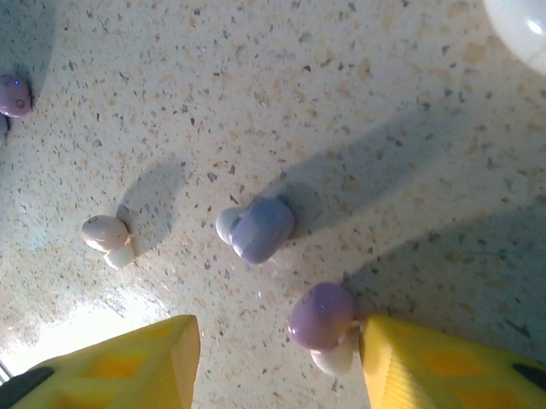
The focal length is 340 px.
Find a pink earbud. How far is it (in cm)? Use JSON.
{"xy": [15, 104], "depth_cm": 17.3}
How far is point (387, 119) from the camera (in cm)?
8.4
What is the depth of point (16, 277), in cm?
23.7
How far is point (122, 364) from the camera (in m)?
0.071
